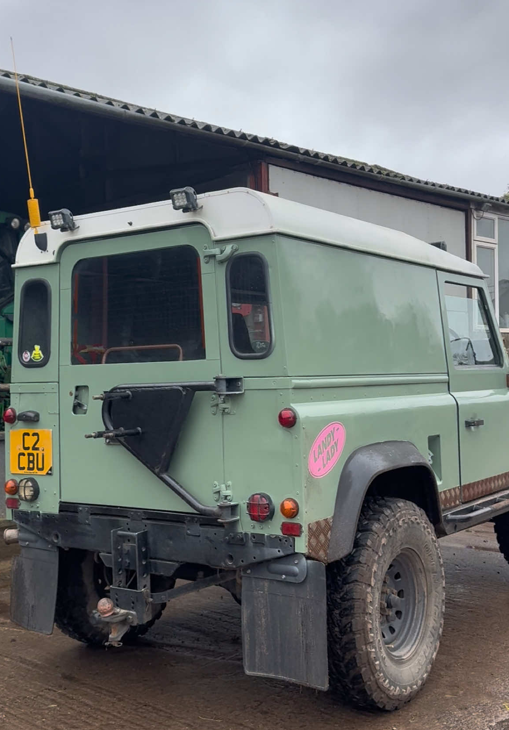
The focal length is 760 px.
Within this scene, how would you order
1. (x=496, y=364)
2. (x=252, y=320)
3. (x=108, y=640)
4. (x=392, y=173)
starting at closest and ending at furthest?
1. (x=252, y=320)
2. (x=108, y=640)
3. (x=496, y=364)
4. (x=392, y=173)

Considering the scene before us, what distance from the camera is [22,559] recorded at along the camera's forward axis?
4081 mm

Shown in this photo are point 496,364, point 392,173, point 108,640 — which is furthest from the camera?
point 392,173

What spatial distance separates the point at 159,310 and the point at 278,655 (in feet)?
5.53

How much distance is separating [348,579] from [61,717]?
155 centimetres

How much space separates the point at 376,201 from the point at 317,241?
7.21 meters

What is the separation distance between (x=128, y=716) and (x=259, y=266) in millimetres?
2241

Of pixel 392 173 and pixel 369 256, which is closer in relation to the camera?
pixel 369 256

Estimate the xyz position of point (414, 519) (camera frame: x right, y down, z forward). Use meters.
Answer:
(0.81, 0.79, 3.85)

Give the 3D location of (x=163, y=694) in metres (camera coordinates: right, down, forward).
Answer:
(-0.47, 1.70, 3.90)

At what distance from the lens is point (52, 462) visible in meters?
3.93

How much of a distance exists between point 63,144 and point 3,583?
601cm

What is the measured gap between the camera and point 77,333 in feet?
13.0

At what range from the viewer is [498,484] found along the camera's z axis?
4.94m

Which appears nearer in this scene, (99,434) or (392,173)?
(99,434)

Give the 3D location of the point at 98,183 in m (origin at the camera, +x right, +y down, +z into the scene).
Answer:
(-2.12, -2.47, 10.33)

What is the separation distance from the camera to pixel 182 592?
368cm

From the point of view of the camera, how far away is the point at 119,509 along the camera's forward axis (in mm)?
3720

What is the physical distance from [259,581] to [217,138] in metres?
5.57

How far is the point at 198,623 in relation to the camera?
5027mm

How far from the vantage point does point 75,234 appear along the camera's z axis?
3.93m

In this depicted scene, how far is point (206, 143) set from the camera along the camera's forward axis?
8.81m

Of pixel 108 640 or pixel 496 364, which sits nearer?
pixel 108 640
